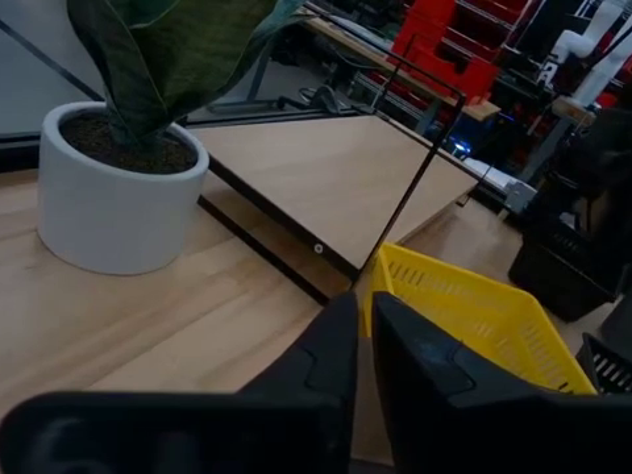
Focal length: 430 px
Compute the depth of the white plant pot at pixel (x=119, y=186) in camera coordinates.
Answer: Maybe 238 mm.
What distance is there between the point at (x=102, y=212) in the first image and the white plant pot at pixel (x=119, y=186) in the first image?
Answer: They're about 21 mm apart.
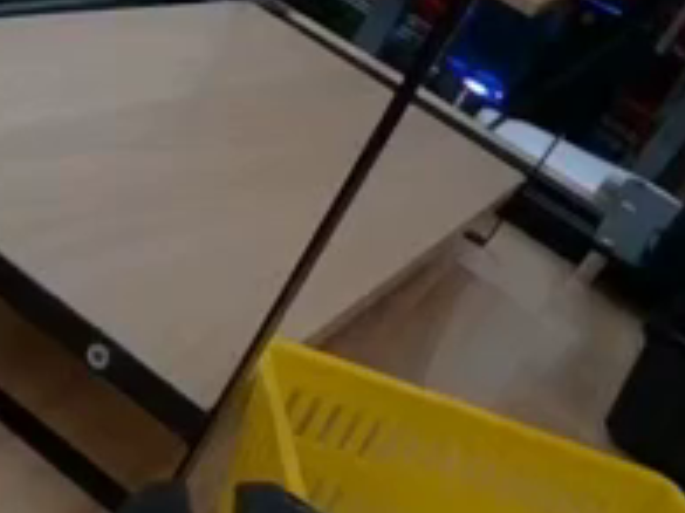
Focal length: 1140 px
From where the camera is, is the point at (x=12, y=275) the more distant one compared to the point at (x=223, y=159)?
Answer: nope
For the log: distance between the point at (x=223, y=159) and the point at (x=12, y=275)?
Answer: 172 mm or so.
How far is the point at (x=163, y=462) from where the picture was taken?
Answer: Around 320 mm.
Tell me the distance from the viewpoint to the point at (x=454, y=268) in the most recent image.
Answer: The depth is 638 mm.
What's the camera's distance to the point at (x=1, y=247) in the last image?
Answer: 319 mm, roughly.
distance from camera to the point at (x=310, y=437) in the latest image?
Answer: 335 mm or so.
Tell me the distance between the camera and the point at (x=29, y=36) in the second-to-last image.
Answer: Roughly 2213 mm.
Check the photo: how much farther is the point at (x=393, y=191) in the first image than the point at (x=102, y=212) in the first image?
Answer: Around 219 mm, I think.
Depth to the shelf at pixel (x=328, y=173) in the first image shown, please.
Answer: Close to 436 mm.
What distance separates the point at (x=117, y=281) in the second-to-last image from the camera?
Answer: About 263 mm from the camera.
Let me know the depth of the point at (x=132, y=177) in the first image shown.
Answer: About 238 mm.
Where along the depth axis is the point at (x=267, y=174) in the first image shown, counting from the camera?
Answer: 376 mm or so.
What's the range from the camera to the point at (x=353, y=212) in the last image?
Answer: Its depth is about 501 mm.
